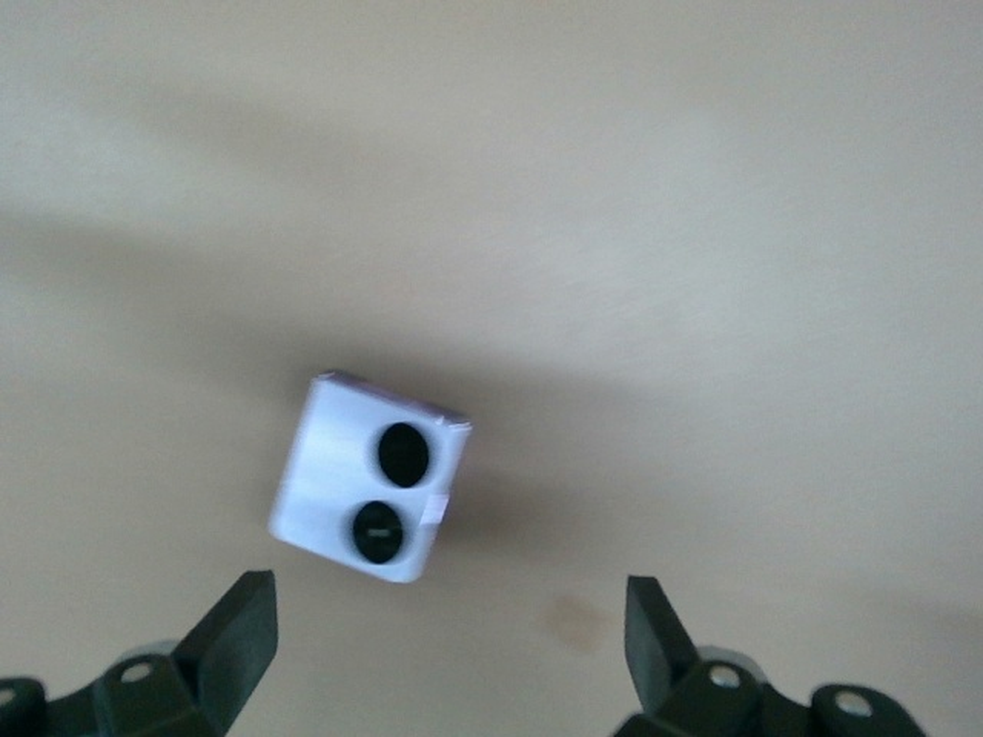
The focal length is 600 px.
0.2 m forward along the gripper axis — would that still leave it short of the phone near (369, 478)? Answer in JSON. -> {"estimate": false}
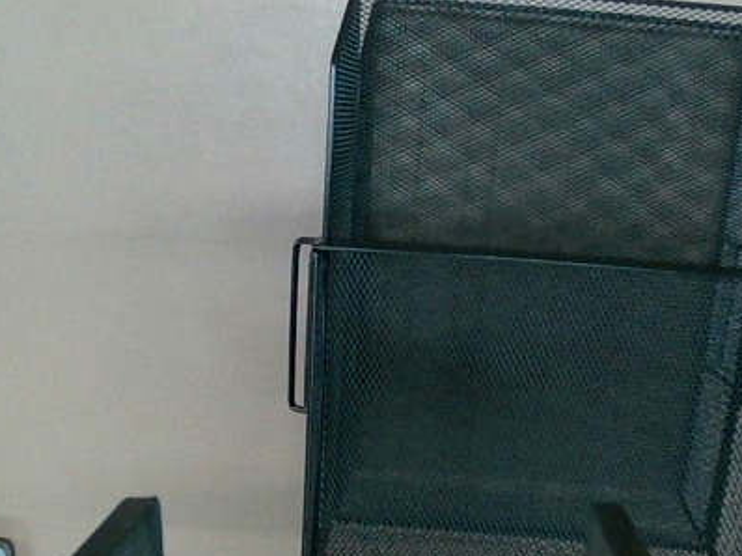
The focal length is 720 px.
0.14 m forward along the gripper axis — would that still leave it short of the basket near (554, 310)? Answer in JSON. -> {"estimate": true}
